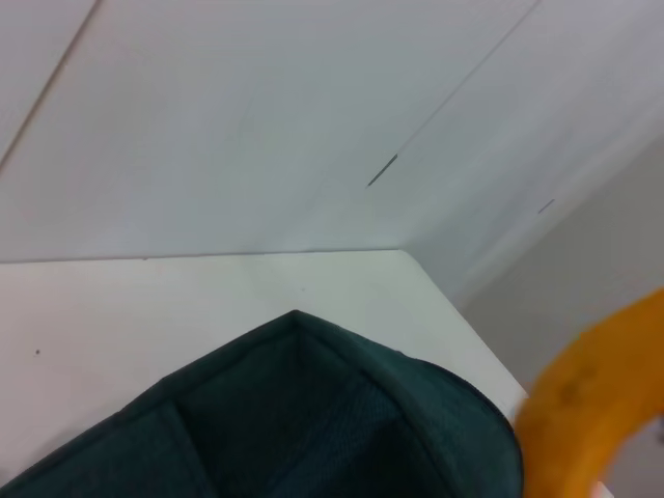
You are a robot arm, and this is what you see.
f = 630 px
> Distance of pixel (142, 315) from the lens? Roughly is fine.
~45 centimeters
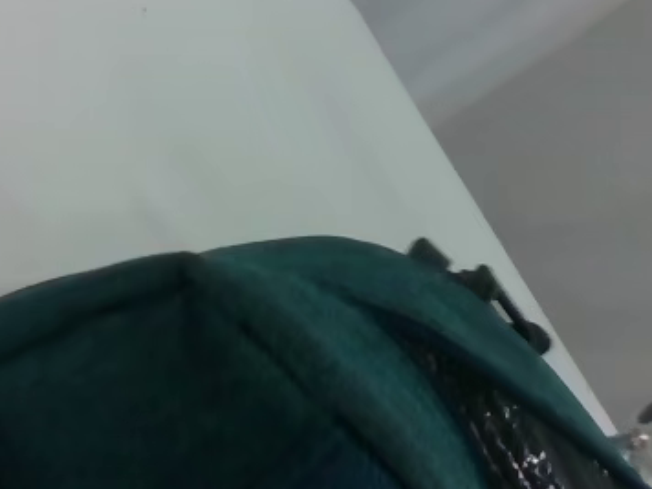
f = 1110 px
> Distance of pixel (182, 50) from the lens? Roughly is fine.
~63 centimeters
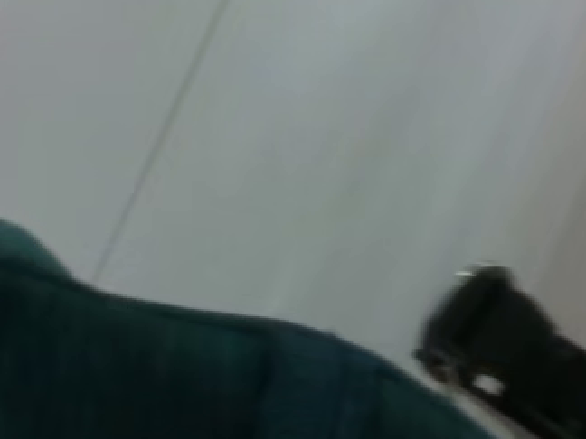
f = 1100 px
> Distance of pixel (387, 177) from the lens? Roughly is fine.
~101 centimeters
